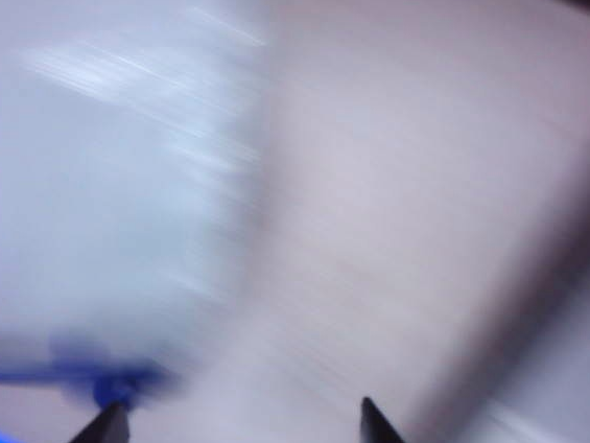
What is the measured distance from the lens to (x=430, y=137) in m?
0.218

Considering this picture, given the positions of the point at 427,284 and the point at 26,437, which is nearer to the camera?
the point at 427,284

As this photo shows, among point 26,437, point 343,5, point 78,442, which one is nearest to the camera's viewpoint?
point 78,442

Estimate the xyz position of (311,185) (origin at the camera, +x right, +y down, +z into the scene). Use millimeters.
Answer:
(8, -17, 228)

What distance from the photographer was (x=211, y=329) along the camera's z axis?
0.246 metres

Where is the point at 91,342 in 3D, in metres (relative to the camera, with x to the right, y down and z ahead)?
(-0.110, 0.065, 0.256)

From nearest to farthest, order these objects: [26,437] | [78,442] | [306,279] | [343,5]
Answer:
1. [78,442]
2. [343,5]
3. [306,279]
4. [26,437]

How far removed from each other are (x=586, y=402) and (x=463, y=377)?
5.2cm

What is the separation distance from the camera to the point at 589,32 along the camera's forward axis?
202 mm

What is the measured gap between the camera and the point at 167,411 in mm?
257

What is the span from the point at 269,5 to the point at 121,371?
201mm

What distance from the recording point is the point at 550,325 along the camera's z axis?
8.42 inches

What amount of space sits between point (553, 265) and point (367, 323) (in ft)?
0.294

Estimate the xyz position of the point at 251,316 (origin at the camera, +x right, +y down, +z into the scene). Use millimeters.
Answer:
(-22, 48, 242)

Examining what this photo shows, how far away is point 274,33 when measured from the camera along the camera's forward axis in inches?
8.68

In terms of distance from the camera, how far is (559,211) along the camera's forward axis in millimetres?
215

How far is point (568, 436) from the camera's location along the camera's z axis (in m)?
0.208

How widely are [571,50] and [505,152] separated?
0.161 ft

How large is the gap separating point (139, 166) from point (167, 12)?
75 mm

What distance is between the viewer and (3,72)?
0.241m

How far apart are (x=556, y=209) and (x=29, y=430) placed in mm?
300

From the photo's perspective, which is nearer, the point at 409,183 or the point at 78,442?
the point at 78,442

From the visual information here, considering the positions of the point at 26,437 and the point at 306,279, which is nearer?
the point at 306,279
